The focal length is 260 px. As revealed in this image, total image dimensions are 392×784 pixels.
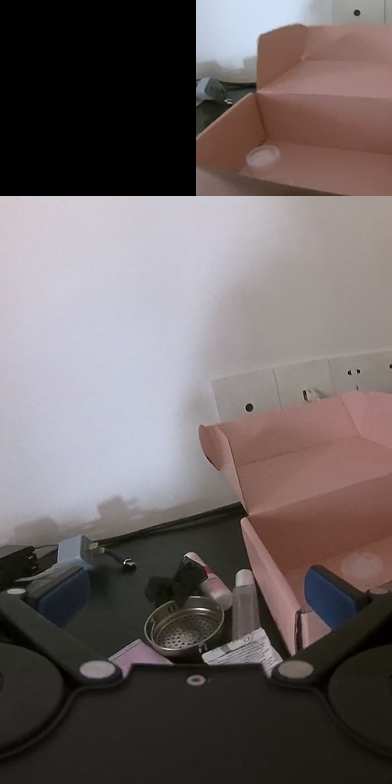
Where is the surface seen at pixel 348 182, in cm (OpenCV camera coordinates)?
(4.3, 6.9, 19.8)

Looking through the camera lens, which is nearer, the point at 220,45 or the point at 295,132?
the point at 295,132

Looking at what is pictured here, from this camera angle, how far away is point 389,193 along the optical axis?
0.581 feet

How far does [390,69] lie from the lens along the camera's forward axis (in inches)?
10.03

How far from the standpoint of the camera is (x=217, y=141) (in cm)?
21.3

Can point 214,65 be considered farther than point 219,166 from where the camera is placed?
Yes

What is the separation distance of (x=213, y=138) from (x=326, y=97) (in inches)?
4.12

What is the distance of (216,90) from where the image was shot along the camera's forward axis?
418 mm

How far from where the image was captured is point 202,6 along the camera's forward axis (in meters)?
0.483

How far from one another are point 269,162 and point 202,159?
0.201 ft

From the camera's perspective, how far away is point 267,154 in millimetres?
237

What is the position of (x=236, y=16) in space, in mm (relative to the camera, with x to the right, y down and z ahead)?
(-114, -155, 464)

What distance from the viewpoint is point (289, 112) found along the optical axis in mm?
249

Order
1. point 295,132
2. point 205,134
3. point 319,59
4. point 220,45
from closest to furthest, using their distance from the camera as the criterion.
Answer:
point 205,134 → point 295,132 → point 319,59 → point 220,45

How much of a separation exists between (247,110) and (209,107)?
7.01 inches

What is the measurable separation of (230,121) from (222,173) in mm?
84

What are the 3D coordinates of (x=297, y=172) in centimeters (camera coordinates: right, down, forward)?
(0.2, 6.5, 22.0)

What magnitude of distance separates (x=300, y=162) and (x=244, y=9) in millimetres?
328

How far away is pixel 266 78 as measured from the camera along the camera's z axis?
270mm

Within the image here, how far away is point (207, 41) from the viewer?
20.09 inches

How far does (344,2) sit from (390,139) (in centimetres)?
25.1

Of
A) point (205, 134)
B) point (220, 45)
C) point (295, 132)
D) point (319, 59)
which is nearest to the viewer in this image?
point (205, 134)

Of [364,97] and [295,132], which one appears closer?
[364,97]
